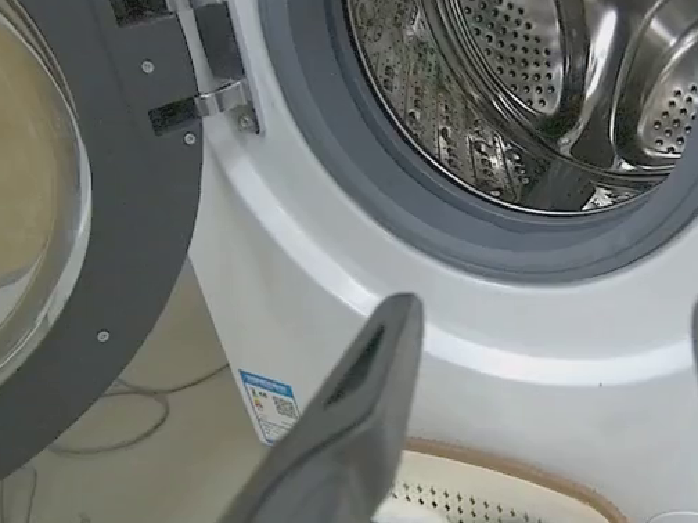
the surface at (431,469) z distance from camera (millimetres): 590
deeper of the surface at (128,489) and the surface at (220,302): surface at (128,489)
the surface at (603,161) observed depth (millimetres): 786
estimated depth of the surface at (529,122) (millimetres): 818
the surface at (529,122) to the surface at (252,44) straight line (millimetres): 409
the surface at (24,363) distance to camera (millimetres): 506
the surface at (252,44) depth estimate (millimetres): 524
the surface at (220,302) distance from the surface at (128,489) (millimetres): 290
